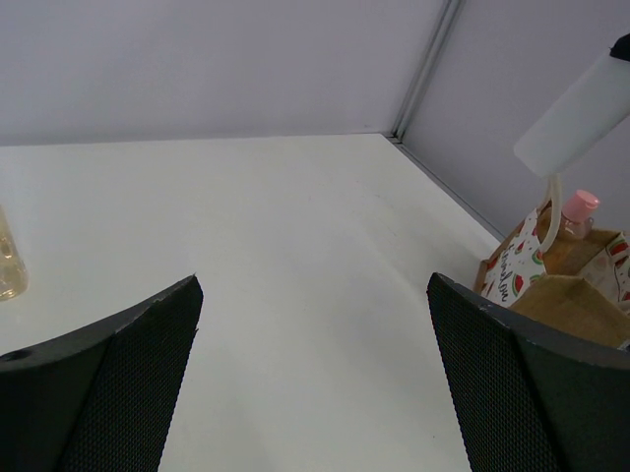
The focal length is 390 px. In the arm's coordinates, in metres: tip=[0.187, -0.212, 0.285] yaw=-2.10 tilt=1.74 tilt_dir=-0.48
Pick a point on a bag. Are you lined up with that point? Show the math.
Bag: at (566, 295)
Where the gripper would land if lowered straight down: below the image
Error right in the image ≈ 0.319 m
Error up in the image ≈ 0.177 m
Image right, in the arm's axes = (cos(yaw), sin(yaw)) = (cos(-2.10), sin(-2.10)) = (-0.505, -0.863)
Image up, in the arm's axes = (-sin(yaw), cos(yaw)) = (0.863, -0.505)
Move = error right * image right + error up * image up = 0.319 * (-0.505, -0.863) + 0.177 * (0.863, -0.505) = (-0.008, -0.365) m
Target = tip + move = (0.187, -0.212) + (-0.008, -0.365) = (0.179, -0.577) m
Length of the move = sqrt((-0.008)^2 + (-0.365)^2) = 0.365 m
Lined up (within 0.02 m)? 0.365 >= 0.02, so no
